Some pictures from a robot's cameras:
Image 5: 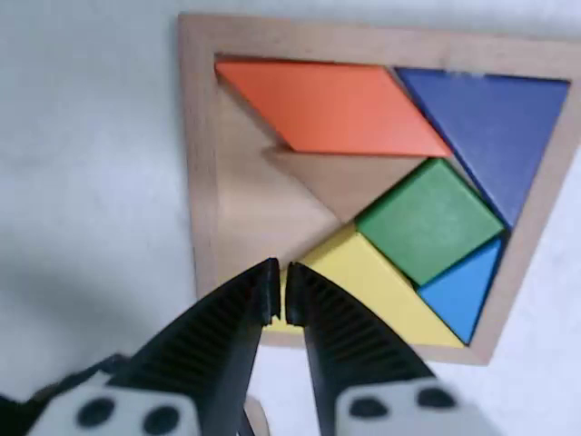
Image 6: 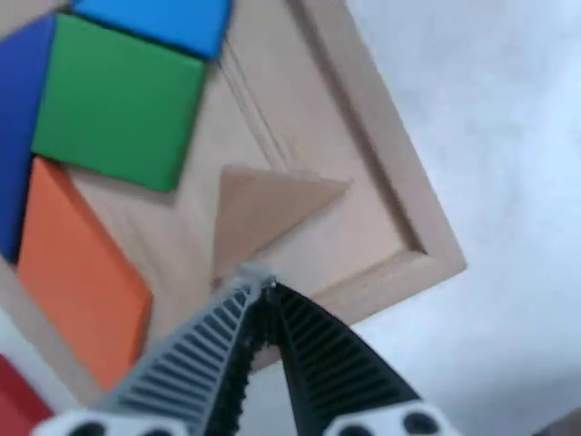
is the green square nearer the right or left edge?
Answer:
Left.
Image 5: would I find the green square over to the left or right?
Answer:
Right.
